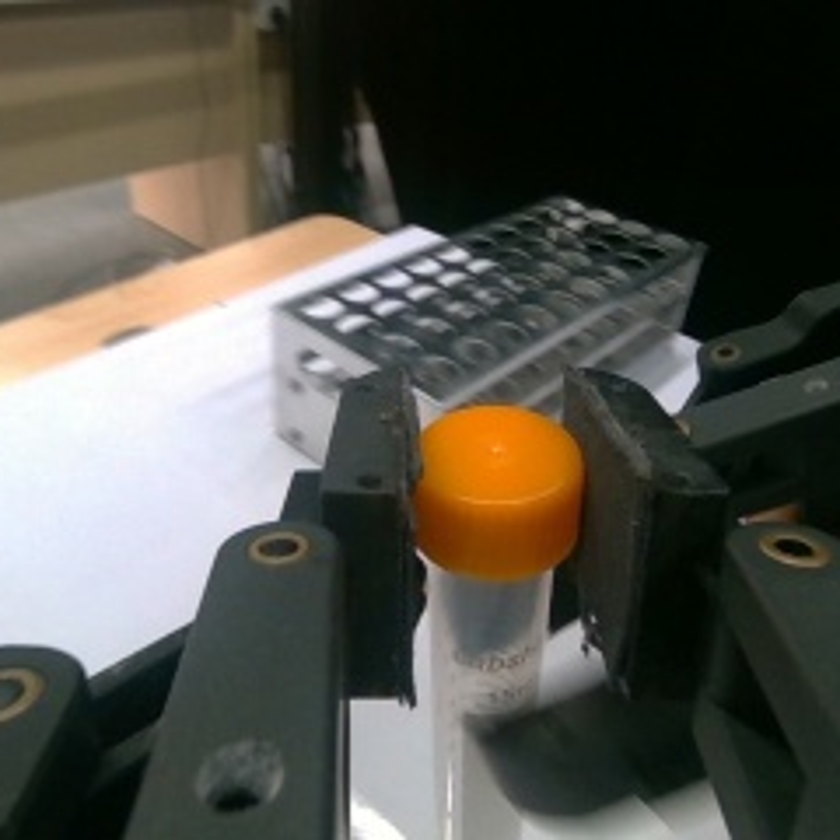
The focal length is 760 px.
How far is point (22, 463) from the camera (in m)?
0.36
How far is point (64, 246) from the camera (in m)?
2.11
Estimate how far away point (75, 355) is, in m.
0.47
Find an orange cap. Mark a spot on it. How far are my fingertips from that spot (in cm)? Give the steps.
Where the fingertips would meet: pixel (476, 433), depth ≈ 11.2 cm
Orange cap: pixel (498, 488), depth ≈ 8.9 cm
Ahead = object depth - fingertip depth = 8.9 - 11.2 = -2.3 cm
Right of the fingertips ≈ 0.1 cm
Down from the fingertips ≈ 0.6 cm
Straight-line distance = √(ahead² + right² + down²) = √((-2.3)² + 0.1² + 0.6²) = 2.4 cm
